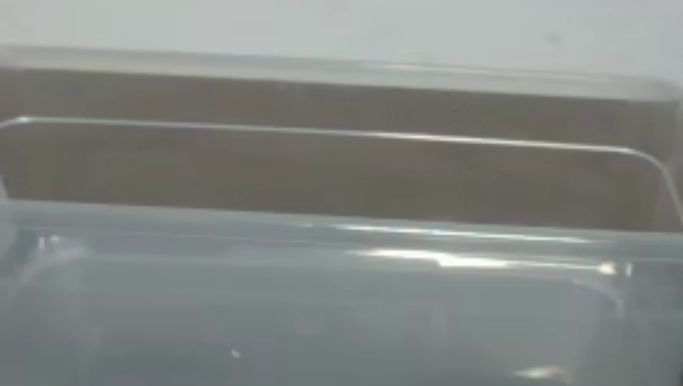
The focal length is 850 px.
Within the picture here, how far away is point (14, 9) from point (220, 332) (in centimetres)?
43.7

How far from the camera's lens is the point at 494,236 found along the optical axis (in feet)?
0.842

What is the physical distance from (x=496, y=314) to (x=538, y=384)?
0.038 meters

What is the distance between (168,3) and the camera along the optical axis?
630mm

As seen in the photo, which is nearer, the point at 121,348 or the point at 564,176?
the point at 121,348

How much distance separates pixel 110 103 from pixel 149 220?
0.154 m

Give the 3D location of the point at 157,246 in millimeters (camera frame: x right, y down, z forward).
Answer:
(-59, 18, 285)

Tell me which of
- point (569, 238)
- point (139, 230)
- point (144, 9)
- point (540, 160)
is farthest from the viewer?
point (144, 9)

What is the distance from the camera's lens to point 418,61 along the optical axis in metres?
0.613

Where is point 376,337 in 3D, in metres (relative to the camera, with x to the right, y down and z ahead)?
(0.013, 0.051, 0.296)

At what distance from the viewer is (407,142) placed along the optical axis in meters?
0.395

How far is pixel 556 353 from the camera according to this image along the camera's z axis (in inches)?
11.27

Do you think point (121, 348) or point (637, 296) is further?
point (121, 348)

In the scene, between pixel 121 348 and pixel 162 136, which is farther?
pixel 162 136

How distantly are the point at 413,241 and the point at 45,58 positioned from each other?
224mm

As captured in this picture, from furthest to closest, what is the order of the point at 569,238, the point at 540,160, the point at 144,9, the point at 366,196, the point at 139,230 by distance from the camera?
the point at 144,9 > the point at 366,196 > the point at 540,160 > the point at 139,230 > the point at 569,238

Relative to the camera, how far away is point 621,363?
0.943ft

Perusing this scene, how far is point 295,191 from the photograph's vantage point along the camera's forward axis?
42.3 cm

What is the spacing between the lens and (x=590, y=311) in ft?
0.902

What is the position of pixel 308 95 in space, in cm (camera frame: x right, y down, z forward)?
(-1.3, -4.4, 39.4)

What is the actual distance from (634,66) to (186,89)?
0.334 meters

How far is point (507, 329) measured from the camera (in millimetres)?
284

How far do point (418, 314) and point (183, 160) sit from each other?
0.180 meters
